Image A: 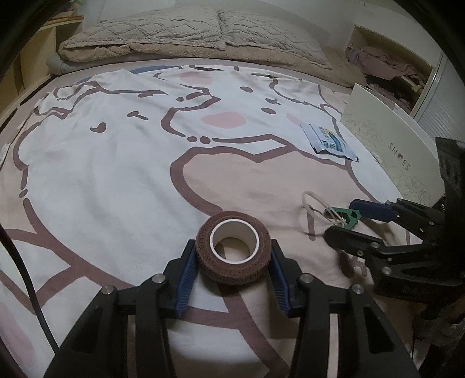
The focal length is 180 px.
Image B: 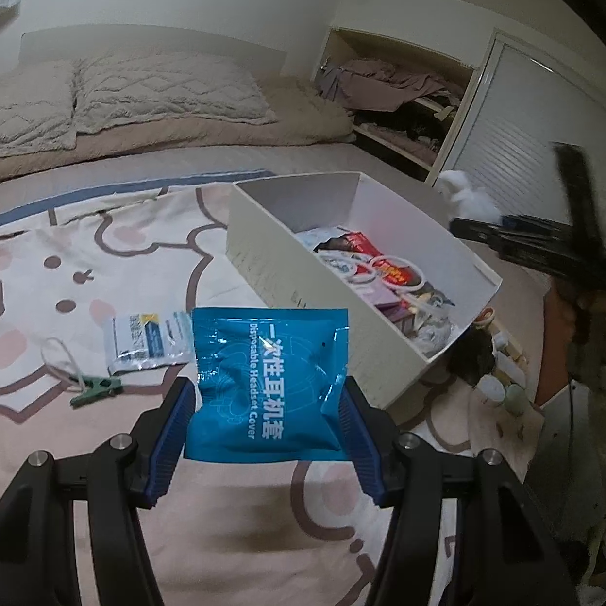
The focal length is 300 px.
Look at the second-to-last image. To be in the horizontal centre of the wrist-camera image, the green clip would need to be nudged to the left.
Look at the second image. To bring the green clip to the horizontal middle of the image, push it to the right.
